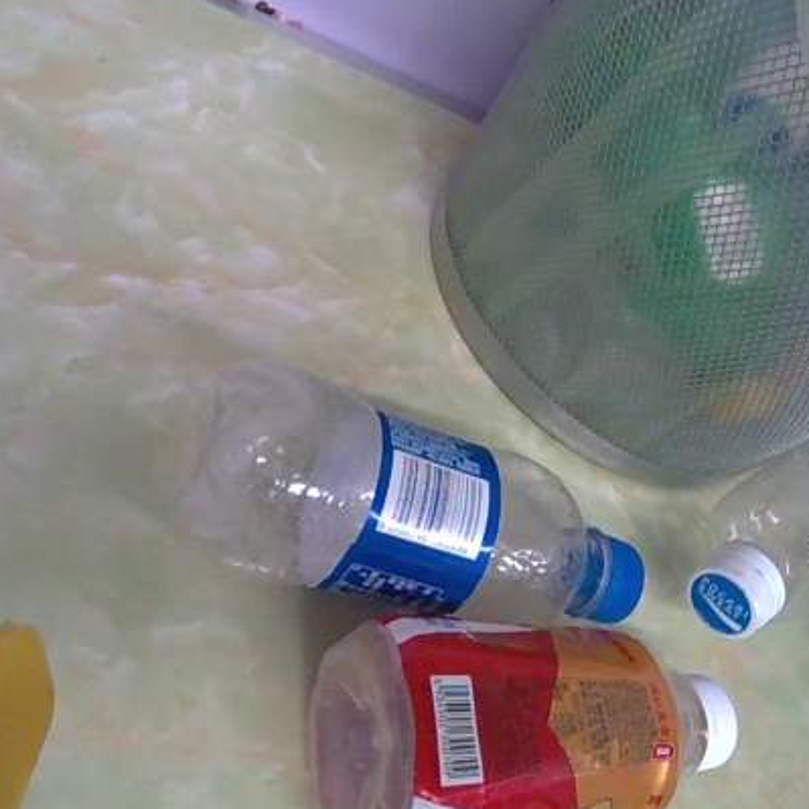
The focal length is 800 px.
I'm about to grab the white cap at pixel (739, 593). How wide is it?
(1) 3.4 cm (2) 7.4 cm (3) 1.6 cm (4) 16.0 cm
(1) 3.4 cm
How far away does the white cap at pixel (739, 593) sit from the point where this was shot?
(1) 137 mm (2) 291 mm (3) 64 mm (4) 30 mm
(2) 291 mm
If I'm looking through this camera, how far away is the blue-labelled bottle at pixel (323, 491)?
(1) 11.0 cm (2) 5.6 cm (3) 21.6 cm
(3) 21.6 cm
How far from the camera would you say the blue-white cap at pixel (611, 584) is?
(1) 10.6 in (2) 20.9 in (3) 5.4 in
(1) 10.6 in
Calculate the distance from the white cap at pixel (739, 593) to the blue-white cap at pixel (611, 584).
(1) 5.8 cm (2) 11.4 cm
(1) 5.8 cm
